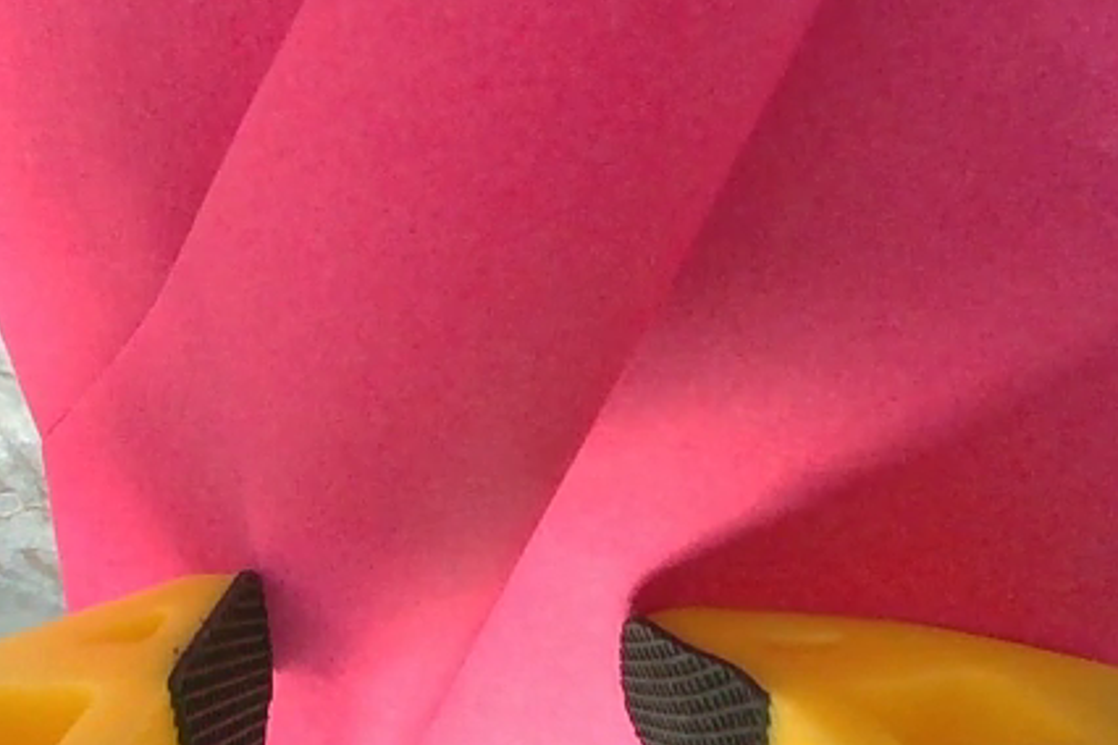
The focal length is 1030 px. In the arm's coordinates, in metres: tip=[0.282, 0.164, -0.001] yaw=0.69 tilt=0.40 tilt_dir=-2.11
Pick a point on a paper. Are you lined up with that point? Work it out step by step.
Paper: at (523, 208)
Going straight down, the gripper lands at: (476, 611)
Offset right in the image ≈ 0.004 m
Offset up in the image ≈ 0.044 m
Image right, in the arm's axes = (cos(yaw), sin(yaw)) = (cos(0.69), sin(0.69)) = (0.771, 0.637)
Image up, in the arm's axes = (-sin(yaw), cos(yaw)) = (-0.637, 0.771)
Move = offset right × image right + offset up × image up = 0.004 × (0.771, 0.637) + 0.044 × (-0.637, 0.771) = (-0.025, 0.036) m
New position = tip + move = (0.282, 0.164) + (-0.025, 0.036) = (0.257, 0.200) m
Distance to move = √((-0.025)² + 0.036²) = 0.044 m
Lined up (within 0.02 m)? 0.044 ≥ 0.02, so no
